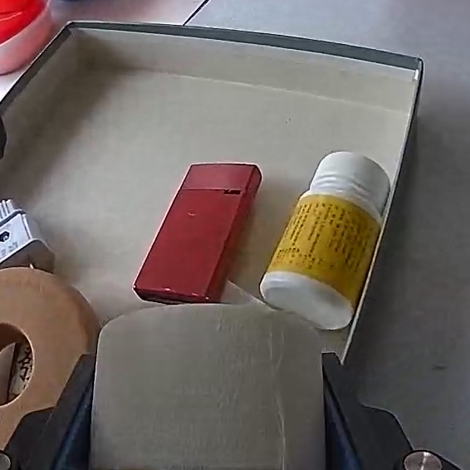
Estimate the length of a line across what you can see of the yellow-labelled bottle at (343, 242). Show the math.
Physical size ≈ 3.3 cm
Edge pixels: (289, 219), (373, 256)
Size in the image = √((373 - 289)² + (256 - 219)²) = 92 px
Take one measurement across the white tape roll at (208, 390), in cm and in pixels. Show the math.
Physical size ≈ 4.2 cm
Edge pixels: (94, 392), (323, 392)
Size in the image = 323 - 94 = 229 px
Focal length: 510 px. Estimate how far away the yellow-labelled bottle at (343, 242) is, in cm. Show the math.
Depth = focal length · physical size / size in the image = 510 · 3.3 / 92 = 18.3 cm
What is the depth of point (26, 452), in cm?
8.0
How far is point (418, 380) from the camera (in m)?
0.177
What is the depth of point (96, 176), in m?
0.254
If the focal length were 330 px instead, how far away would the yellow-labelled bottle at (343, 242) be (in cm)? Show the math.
Depth = focal length · physical size / size in the image = 330 · 3.3 / 92 = 11.8 cm
